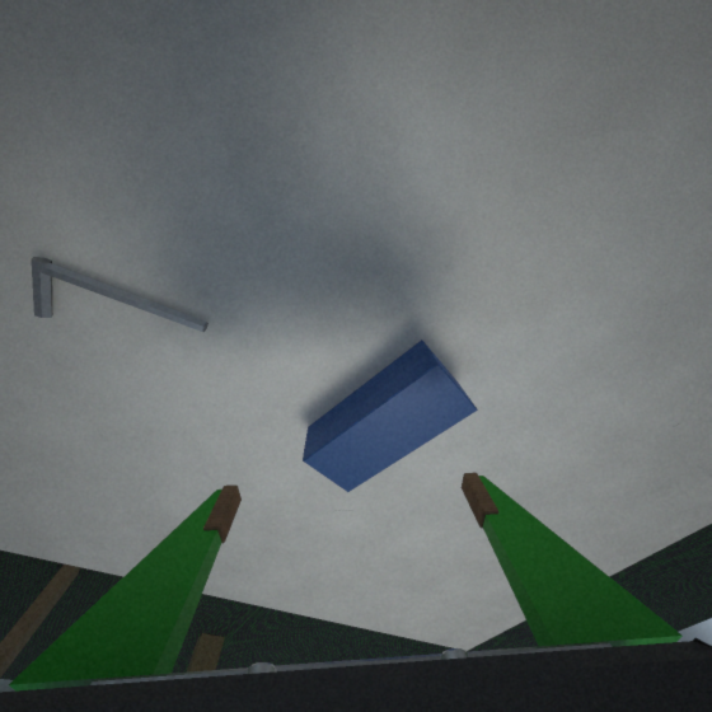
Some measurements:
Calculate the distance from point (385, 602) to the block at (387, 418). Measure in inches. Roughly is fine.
12 in
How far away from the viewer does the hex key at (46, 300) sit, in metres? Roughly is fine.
0.13 m
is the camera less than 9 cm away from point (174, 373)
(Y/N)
N
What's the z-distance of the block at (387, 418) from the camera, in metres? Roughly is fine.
0.15 m
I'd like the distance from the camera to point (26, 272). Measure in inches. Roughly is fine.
5 in
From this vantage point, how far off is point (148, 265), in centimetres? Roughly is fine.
13 cm
